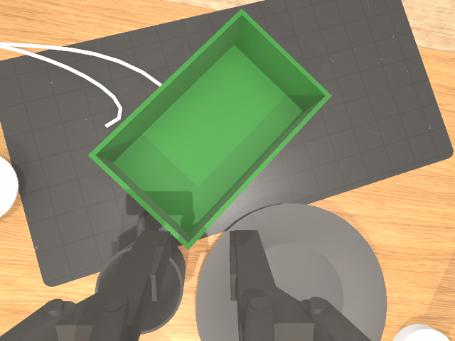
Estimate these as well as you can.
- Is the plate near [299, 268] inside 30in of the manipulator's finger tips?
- Yes.
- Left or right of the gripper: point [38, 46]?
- Left.
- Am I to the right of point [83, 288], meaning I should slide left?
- Yes.
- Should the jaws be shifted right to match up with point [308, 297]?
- Yes.
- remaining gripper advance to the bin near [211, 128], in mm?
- 325mm.
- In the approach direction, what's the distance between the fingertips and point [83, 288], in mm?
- 228mm.
